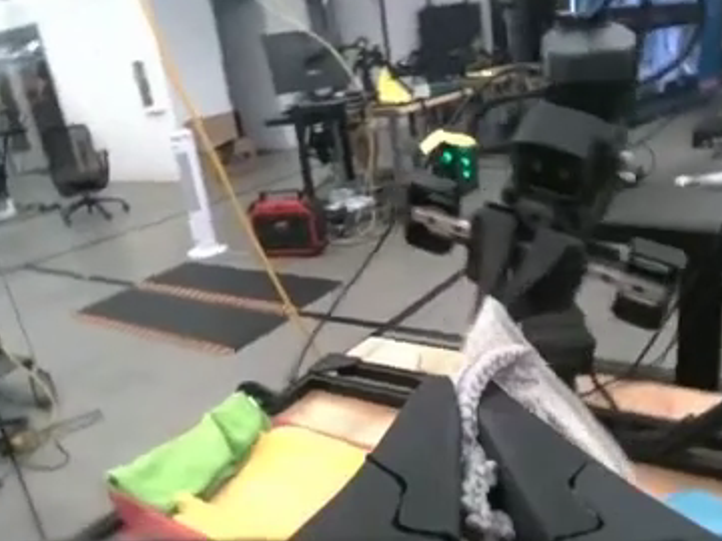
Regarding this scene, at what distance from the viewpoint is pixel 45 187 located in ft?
18.26

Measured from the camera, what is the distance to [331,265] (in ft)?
13.67

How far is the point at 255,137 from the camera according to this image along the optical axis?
5.95 metres

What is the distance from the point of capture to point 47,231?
568.4 cm

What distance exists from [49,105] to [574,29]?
230.59 inches

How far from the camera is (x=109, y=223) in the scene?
5771 millimetres

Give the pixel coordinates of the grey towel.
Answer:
(494, 365)

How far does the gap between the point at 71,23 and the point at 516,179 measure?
603.9cm

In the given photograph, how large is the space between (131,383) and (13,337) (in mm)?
1151

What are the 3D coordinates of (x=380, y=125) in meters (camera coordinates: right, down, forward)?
(0.150, -1.082, 4.900)

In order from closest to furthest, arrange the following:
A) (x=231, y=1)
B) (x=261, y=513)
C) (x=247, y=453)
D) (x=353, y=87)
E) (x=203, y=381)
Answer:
1. (x=261, y=513)
2. (x=247, y=453)
3. (x=203, y=381)
4. (x=353, y=87)
5. (x=231, y=1)

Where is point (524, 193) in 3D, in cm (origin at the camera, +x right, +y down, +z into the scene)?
(10.6, -5.0, 41.7)

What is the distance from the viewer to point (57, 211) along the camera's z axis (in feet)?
19.25

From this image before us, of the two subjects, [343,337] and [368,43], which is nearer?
[343,337]

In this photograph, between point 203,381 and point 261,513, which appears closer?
point 261,513

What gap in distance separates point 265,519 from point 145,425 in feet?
7.15

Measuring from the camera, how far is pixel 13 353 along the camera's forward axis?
3.29 meters

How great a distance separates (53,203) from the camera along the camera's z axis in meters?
5.66
